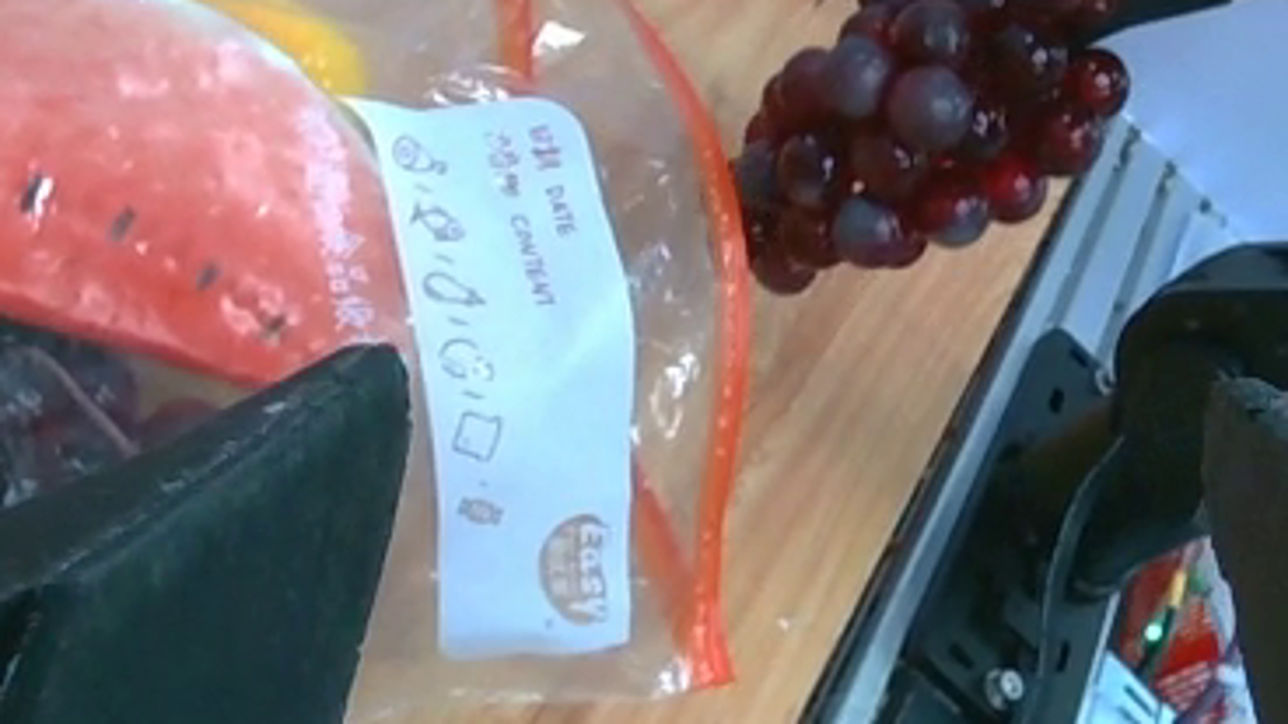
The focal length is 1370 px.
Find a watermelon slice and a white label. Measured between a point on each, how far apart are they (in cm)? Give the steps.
Watermelon slice: pixel (57, 145), depth ≈ 27.9 cm
White label: pixel (516, 281), depth ≈ 31.6 cm
Offset across the image ≈ 9.2 cm
Depth offset = 31.6 - 27.9 = 3.7 cm
Straight-line distance = √(offset across the image² + depth offset²) = √(9.2² + 3.7²) = 9.9 cm
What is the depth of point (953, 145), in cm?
33.5
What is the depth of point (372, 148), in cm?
31.2
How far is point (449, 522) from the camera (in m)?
0.292
